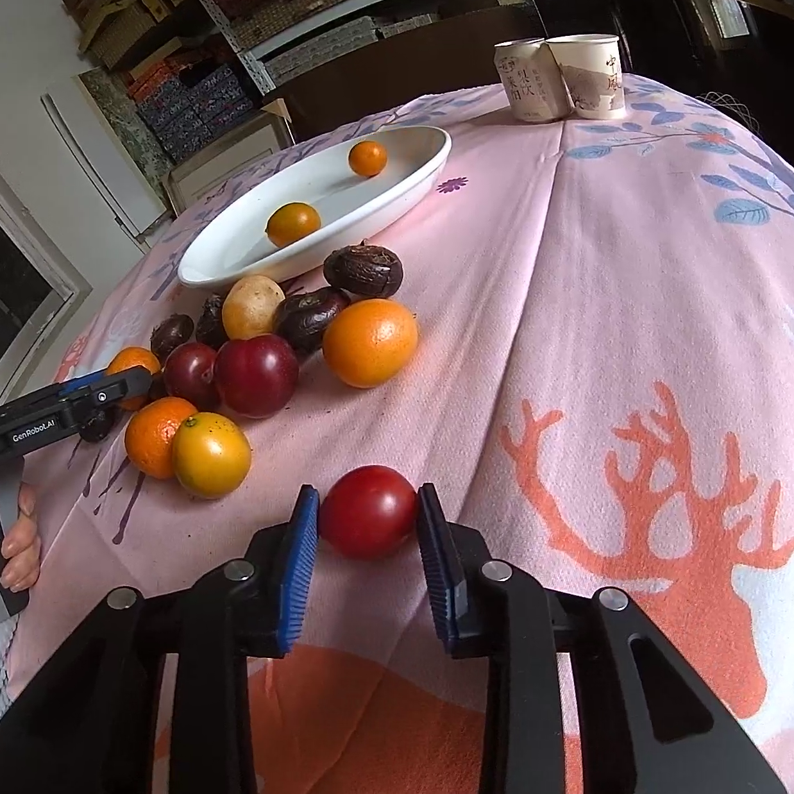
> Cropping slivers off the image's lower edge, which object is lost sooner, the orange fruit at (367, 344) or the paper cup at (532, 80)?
the orange fruit
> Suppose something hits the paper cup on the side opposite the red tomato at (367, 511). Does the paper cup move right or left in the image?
left
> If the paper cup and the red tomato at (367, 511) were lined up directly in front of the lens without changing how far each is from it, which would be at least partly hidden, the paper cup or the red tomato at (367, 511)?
the paper cup
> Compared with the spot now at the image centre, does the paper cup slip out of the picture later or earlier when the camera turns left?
earlier
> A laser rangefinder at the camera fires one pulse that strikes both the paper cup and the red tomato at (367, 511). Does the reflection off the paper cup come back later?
yes
